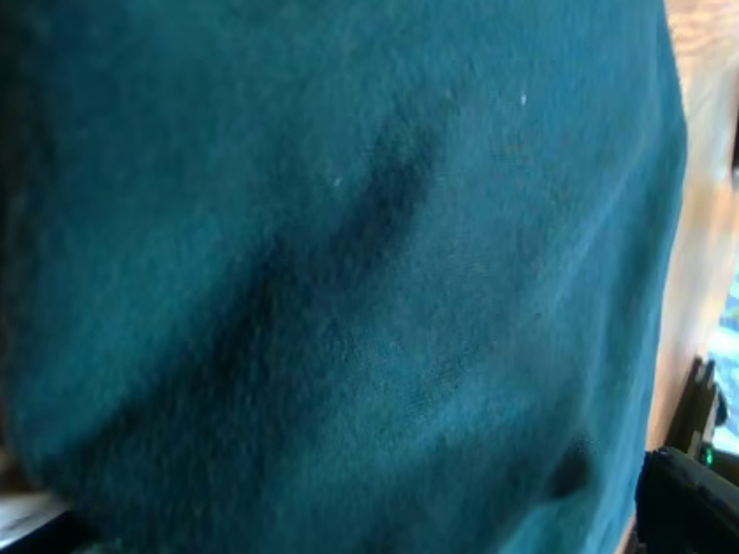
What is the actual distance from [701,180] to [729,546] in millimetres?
476

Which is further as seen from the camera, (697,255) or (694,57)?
(697,255)

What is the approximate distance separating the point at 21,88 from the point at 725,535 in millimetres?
94

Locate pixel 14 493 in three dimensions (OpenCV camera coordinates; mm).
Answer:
(-46, 28, 80)

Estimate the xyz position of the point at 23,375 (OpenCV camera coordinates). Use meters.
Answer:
(-0.038, 0.011, 0.068)

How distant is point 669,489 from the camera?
0.081 metres

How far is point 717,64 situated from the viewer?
0.441 meters

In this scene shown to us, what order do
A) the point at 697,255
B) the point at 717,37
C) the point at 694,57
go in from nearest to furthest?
the point at 694,57, the point at 717,37, the point at 697,255

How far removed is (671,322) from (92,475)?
458 millimetres

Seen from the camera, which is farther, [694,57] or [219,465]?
[694,57]

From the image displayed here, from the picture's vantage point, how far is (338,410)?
0.080 meters

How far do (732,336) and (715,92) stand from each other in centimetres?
68.3

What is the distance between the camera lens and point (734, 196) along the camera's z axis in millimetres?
681

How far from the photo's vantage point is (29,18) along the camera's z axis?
62 mm

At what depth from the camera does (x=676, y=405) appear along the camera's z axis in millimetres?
523

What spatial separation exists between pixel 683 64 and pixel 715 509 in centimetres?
36.2

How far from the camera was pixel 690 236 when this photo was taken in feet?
1.502

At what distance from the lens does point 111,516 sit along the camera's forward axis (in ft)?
0.232

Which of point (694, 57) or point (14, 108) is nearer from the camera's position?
point (14, 108)

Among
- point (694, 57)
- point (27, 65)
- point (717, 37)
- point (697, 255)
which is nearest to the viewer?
point (27, 65)

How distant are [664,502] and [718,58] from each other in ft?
1.612

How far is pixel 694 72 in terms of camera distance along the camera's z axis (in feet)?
1.233

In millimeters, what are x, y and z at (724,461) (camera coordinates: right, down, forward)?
(300, 157, 455)
